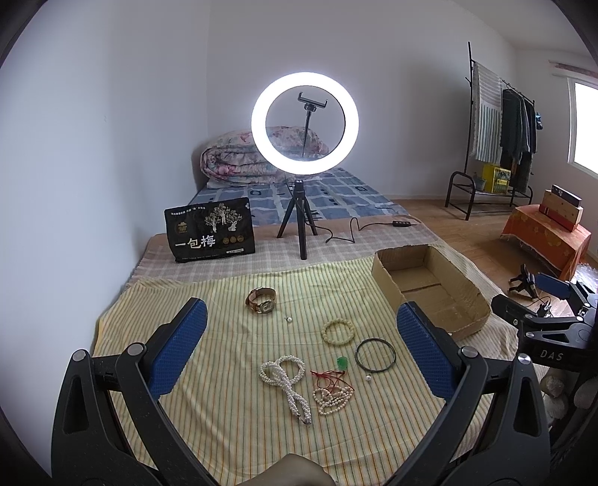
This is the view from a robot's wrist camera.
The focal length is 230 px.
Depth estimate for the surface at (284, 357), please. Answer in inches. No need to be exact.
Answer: 13 inches
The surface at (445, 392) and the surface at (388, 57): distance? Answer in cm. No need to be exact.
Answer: 217 centimetres
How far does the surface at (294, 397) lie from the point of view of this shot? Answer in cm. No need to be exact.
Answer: 27 centimetres
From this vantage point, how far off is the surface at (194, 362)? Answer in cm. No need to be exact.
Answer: 31 centimetres
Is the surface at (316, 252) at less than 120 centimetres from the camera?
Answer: Yes
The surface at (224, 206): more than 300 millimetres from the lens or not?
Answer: Yes
